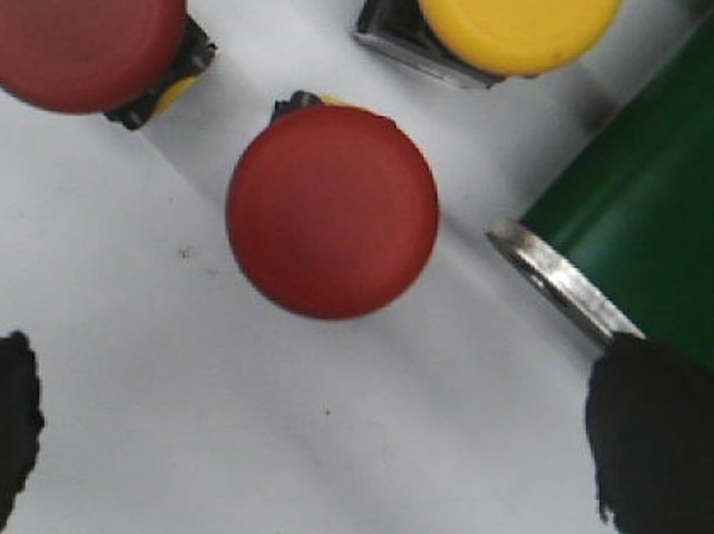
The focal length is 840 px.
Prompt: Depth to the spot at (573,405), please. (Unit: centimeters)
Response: 24 centimeters

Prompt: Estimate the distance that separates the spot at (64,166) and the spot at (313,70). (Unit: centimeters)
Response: 7 centimeters

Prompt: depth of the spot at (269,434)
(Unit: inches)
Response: 9 inches

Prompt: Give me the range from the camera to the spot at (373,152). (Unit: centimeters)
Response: 15 centimeters

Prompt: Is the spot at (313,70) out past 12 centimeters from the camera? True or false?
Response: true

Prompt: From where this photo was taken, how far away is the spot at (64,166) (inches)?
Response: 8 inches

